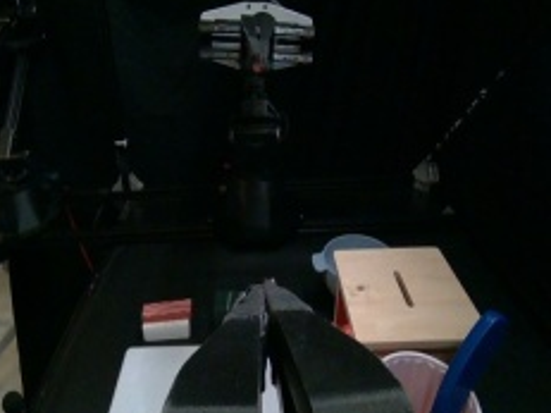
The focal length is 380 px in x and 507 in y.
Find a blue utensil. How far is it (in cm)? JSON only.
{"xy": [480, 344], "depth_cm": 33.9}
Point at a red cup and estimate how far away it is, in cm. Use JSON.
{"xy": [421, 375], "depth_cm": 39.5}
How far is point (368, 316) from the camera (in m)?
0.438
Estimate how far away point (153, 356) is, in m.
0.577
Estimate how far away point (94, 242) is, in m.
0.830
